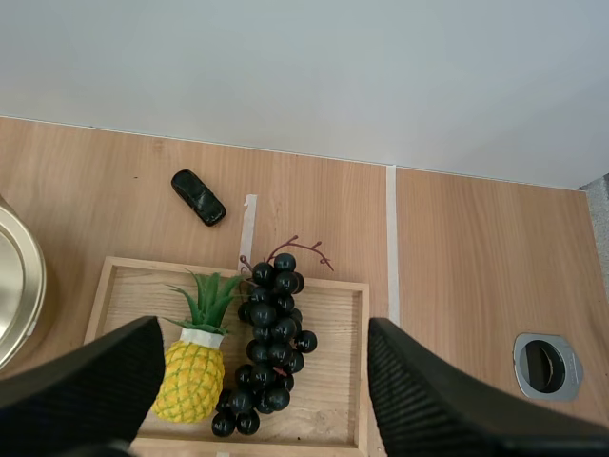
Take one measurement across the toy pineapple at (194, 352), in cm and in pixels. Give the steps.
Real span ≈ 11.7 cm
Edges: (182, 422), (208, 277)
Span in pixels = √((208 − 182)² + (422 − 277)²) = 147 px
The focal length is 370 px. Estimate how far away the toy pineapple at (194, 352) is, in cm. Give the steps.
Distance = focal length × real span / span in pixels = 370 × 11.7 / 147 = 29.4 cm
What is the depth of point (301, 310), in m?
0.378
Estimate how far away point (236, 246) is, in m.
0.398
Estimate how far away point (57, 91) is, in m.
0.361
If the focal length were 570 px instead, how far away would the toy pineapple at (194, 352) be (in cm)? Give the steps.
Distance = focal length × real span / span in pixels = 570 × 11.7 / 147 = 45.4 cm
